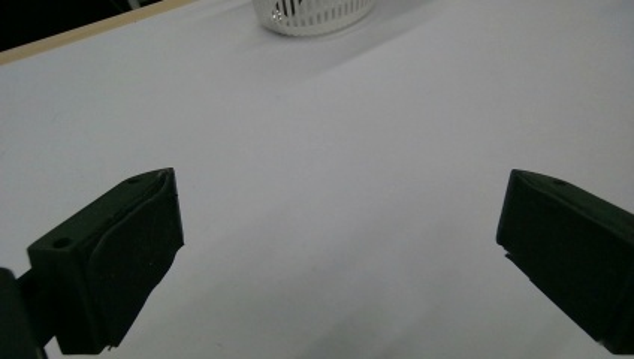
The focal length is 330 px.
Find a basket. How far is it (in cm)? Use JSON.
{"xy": [314, 17], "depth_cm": 28.1}
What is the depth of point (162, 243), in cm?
8.2
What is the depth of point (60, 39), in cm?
37.3
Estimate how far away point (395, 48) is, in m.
0.273
